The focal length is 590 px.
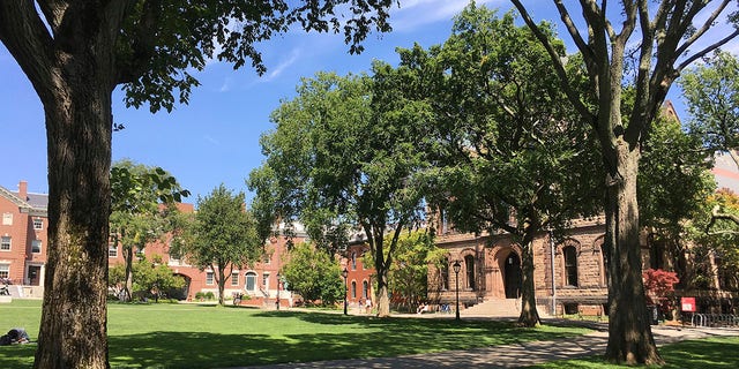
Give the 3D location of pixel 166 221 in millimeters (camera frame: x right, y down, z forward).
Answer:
(-20668, 3827, 59719)

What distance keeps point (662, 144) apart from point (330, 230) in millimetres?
17501

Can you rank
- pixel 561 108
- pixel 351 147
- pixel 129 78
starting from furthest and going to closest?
pixel 351 147
pixel 561 108
pixel 129 78

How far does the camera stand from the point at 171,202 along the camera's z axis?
21.9 ft

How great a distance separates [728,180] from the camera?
4731 cm

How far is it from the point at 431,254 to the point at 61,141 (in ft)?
139

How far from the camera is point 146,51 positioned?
262 inches

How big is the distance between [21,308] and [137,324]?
1528 centimetres

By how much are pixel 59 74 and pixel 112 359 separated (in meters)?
7.89

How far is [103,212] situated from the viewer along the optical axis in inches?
214

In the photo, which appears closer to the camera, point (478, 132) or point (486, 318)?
point (478, 132)

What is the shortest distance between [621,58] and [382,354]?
8.46 metres

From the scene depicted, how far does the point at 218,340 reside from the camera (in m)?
16.1

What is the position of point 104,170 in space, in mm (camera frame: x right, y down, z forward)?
(-2482, -135, 5484)

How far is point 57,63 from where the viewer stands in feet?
17.6

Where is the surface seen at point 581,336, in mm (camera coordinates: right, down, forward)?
(7322, 5247, 20234)

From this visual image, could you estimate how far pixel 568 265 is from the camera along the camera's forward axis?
130ft

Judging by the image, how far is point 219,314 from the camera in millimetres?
34062

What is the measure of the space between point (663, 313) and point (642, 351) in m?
25.8

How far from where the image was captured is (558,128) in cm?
2450

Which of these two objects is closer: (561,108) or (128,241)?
(561,108)

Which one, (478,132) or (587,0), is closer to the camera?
(587,0)

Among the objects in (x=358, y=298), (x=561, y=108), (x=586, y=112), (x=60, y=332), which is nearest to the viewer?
(x=60, y=332)
